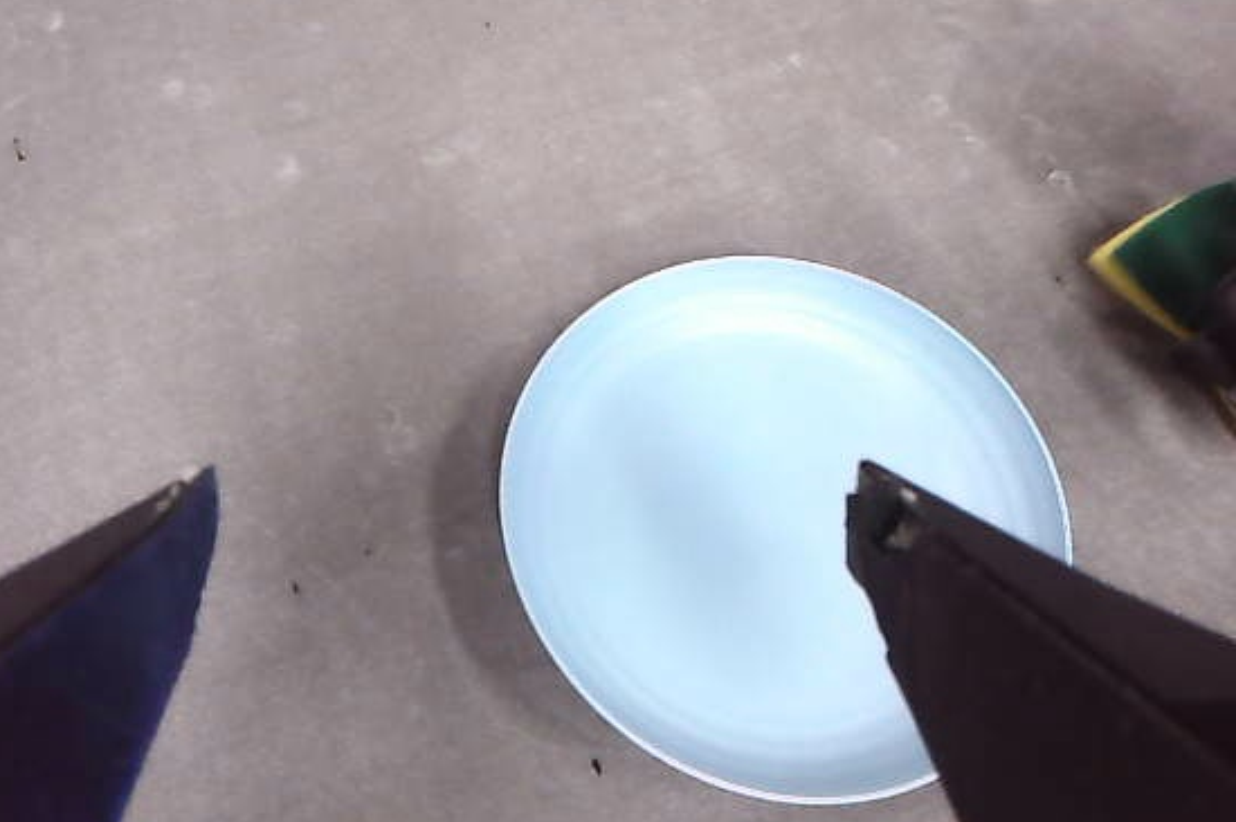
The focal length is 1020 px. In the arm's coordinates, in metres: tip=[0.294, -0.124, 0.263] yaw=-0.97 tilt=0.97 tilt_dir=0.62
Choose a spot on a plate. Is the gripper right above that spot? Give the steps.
Plate: pixel (780, 524)
Going straight down, the gripper lands at: (560, 812)
Gap right in the picture ≈ 0.084 m
Gap up in the picture ≈ 0.095 m
Picture right, in the arm's axes = (cos(yaw), sin(yaw)) = (cos(-0.97), sin(-0.97)) = (0.565, -0.825)
Picture up, in the arm's axes = (-sin(yaw), cos(yaw)) = (0.825, 0.565)
Move = gap right · picture right + gap up · picture up = 0.084 · (0.565, -0.825) + 0.095 · (0.825, 0.565) = (0.126, -0.016) m
New position = tip + move = (0.294, -0.124) + (0.126, -0.016) = (0.420, -0.140) m
Distance to move = √(0.126² + (-0.016)²) = 0.127 m
Lined up (within 0.02 m)? 0.127 ≥ 0.02, so no
